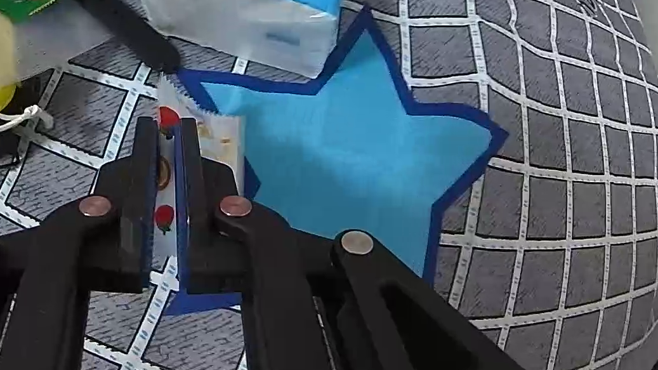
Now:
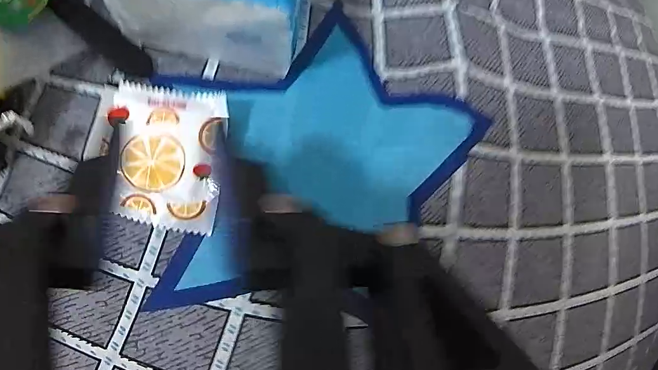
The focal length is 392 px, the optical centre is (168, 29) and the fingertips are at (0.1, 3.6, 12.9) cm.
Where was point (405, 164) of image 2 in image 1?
[429, 173]
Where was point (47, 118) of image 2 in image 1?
[64, 110]
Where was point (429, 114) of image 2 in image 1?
[453, 125]
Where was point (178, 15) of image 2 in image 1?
[213, 9]
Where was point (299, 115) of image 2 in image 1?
[330, 119]
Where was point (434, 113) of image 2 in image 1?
[457, 124]
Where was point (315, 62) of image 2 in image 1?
[344, 65]
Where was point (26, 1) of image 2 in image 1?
out of view
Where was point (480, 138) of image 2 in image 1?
[497, 150]
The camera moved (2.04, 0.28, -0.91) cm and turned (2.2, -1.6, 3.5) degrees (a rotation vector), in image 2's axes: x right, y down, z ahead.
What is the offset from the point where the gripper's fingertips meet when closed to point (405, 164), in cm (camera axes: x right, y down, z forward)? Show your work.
In image 1: (429, 173)
Lens distortion: too large to triangulate
Depth by eye ~ 14.0 cm
Right of the camera ~ 10.3 cm
Down from the camera ~ 5.8 cm
Offset = (right, down, depth) - fingertips = (10.3, 5.8, 14.0) - (0.1, 3.6, 12.9) = (10.2, 2.2, 1.1) cm
Between the fingers? no
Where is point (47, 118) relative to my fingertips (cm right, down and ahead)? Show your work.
In image 1: (64, 110)
Lens distortion: too large to triangulate
Depth by eye ~ 19.1 cm
Right of the camera ~ -6.2 cm
Down from the camera ~ 4.6 cm
Offset = (right, down, depth) - fingertips = (-6.2, 4.6, 19.1) - (0.1, 3.6, 12.9) = (-6.3, 1.0, 6.2) cm
Between the fingers? no
